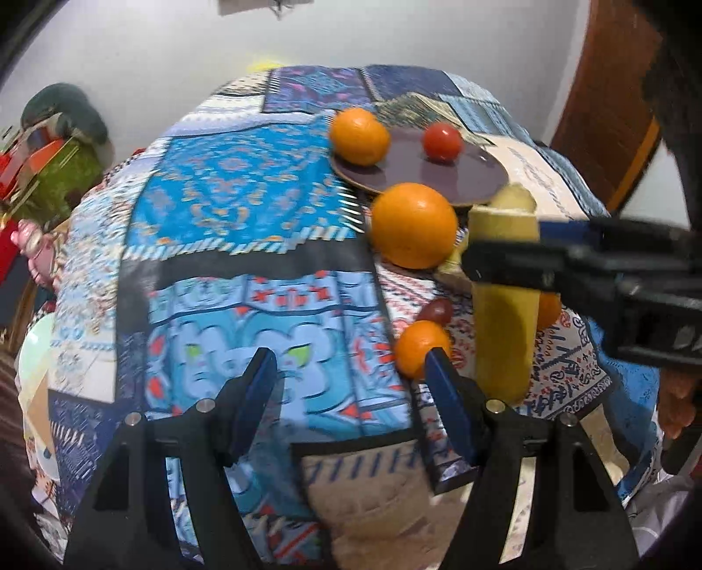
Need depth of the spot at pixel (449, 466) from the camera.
112 millimetres
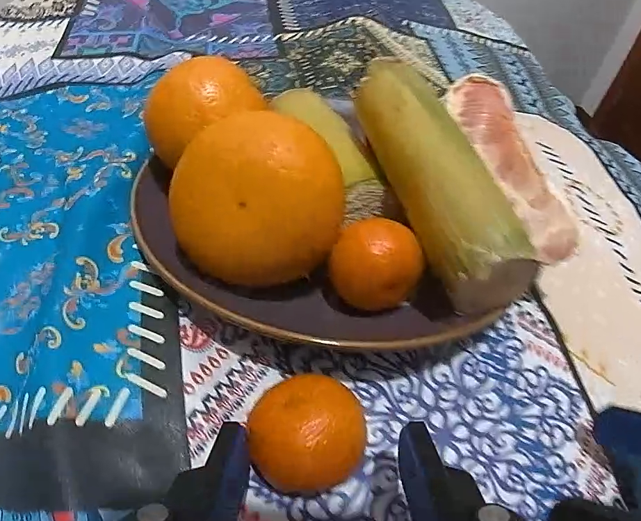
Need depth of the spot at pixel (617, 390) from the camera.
169 millimetres
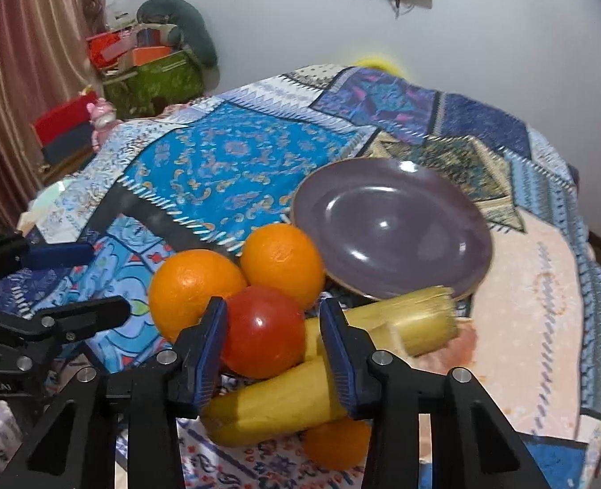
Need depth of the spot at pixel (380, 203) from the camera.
269 millimetres
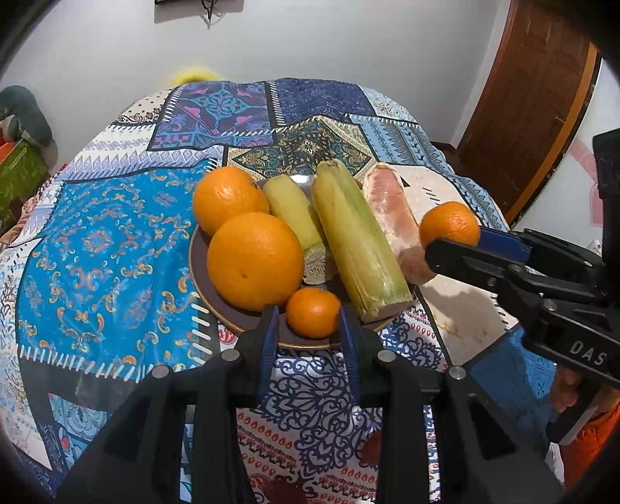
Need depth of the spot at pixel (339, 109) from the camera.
390 millimetres
